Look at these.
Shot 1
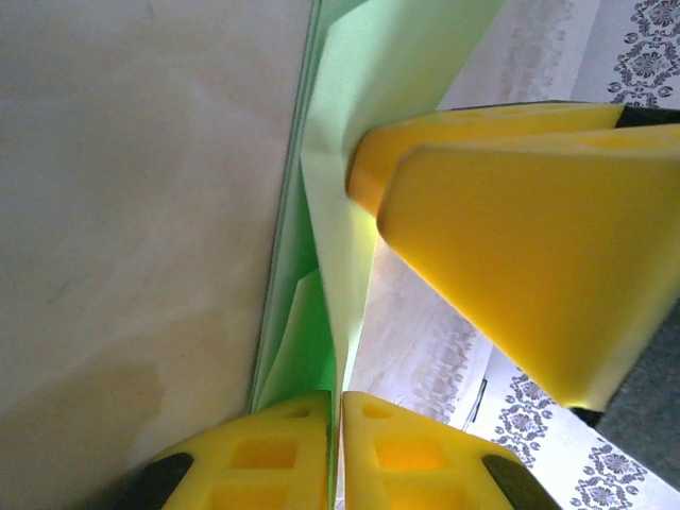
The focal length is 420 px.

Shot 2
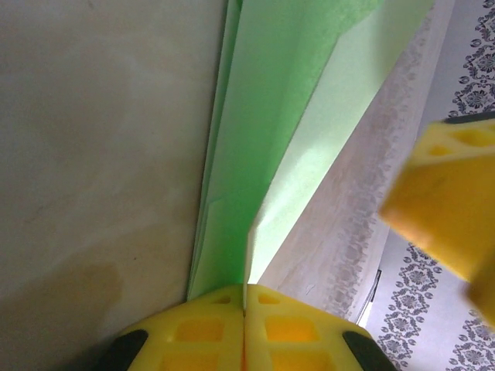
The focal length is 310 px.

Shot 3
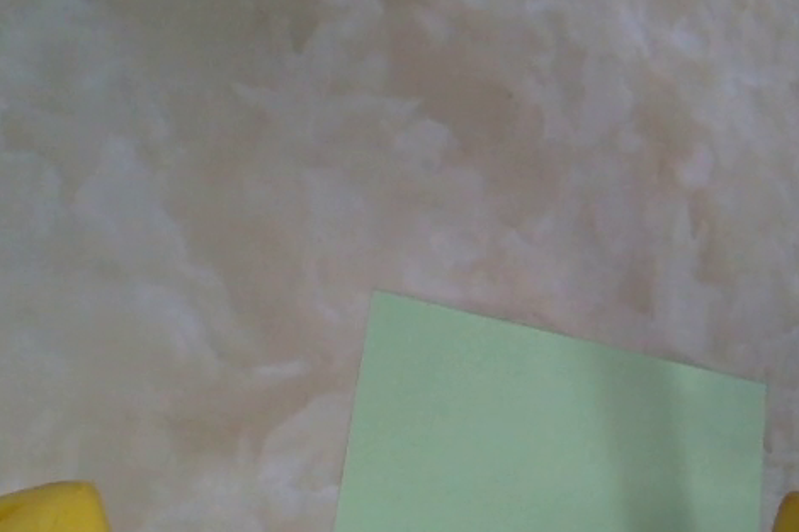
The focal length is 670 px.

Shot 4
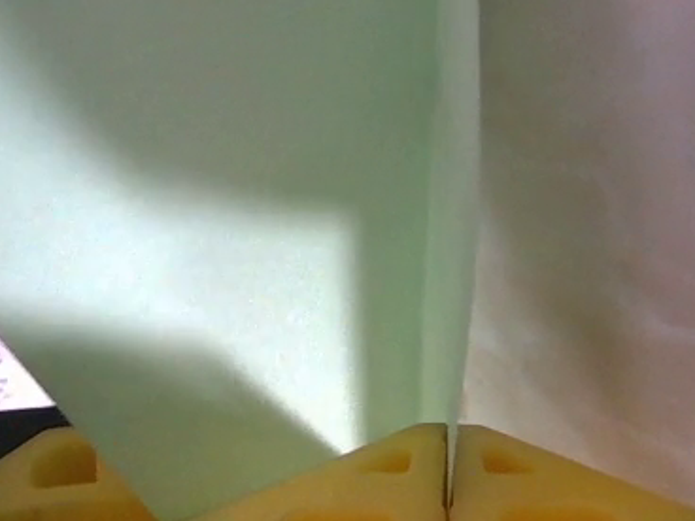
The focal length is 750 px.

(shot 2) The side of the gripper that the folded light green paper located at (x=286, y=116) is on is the right.
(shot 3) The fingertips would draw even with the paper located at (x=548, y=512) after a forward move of 99mm.
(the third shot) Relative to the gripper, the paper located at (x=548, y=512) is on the right.
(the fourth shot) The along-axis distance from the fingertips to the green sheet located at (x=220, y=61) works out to 17mm.
